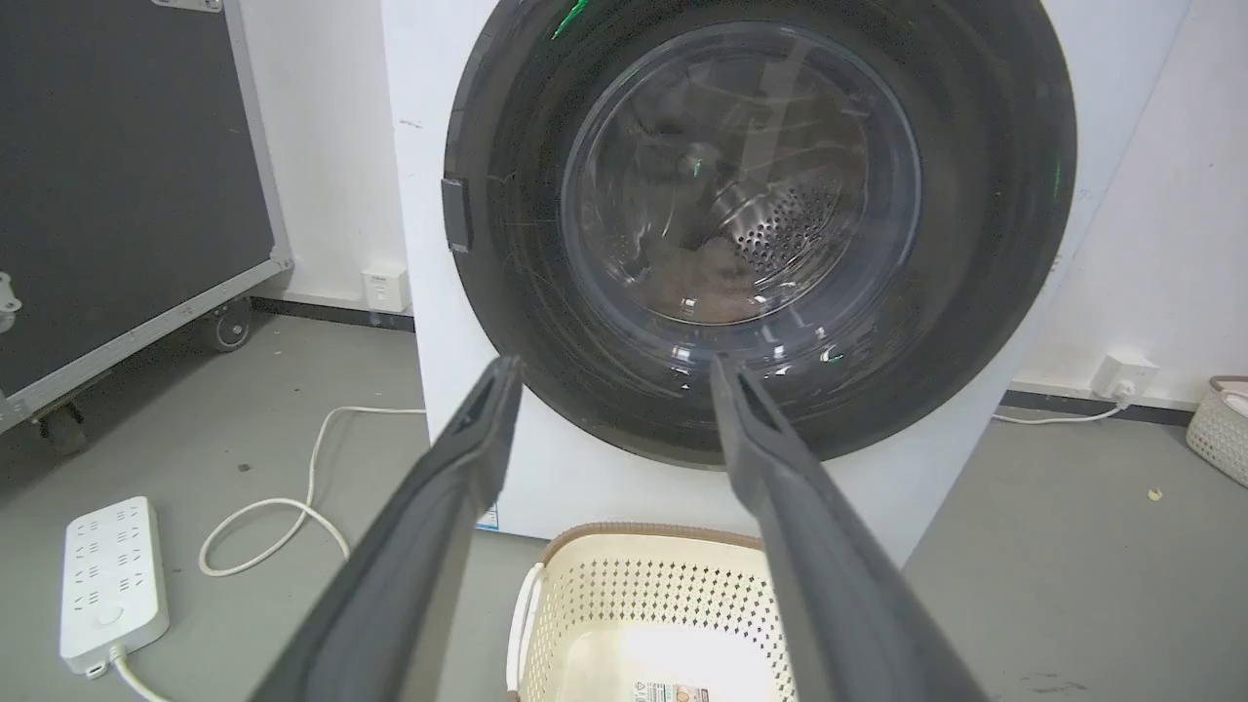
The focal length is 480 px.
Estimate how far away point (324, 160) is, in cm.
100.3
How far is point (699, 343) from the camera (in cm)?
50.8
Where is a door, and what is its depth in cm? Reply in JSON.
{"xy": [974, 194], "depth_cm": 35.4}
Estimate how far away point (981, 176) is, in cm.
34.8
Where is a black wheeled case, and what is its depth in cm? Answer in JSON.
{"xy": [118, 175], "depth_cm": 70.3}
